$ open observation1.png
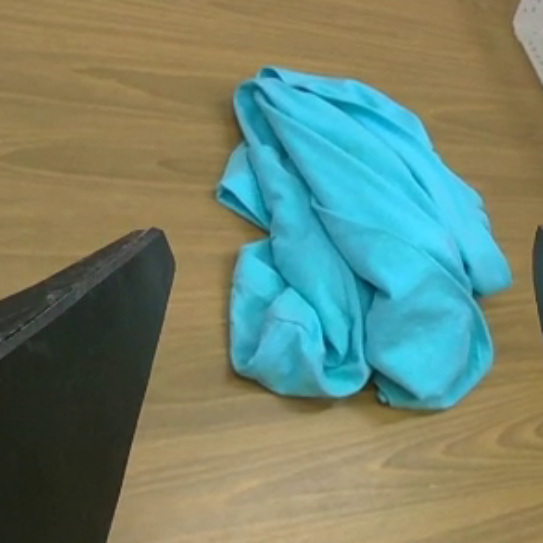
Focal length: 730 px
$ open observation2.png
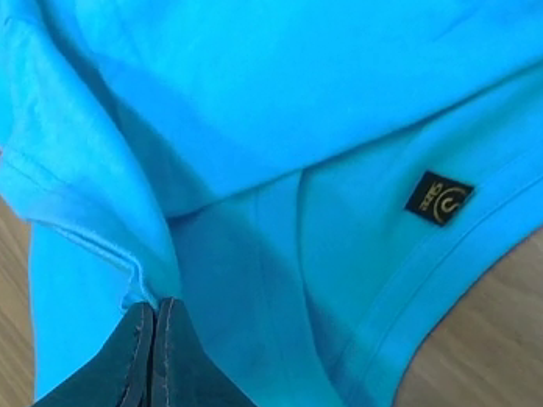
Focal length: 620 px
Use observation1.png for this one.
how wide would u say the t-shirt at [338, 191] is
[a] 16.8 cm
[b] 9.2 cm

[a] 16.8 cm

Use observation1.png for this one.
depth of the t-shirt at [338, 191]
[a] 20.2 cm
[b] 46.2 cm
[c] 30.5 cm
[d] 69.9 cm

[b] 46.2 cm

